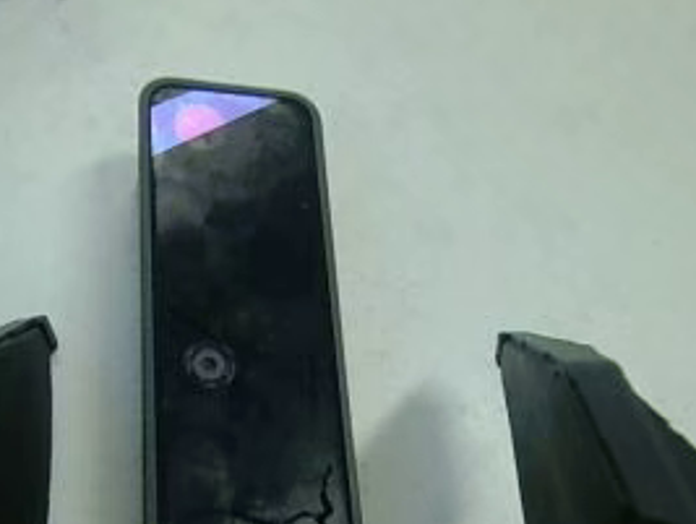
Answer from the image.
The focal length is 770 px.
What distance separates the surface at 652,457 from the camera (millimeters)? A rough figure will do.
82
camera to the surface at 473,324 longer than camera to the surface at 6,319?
Yes.
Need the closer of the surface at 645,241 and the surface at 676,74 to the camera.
surface at 645,241
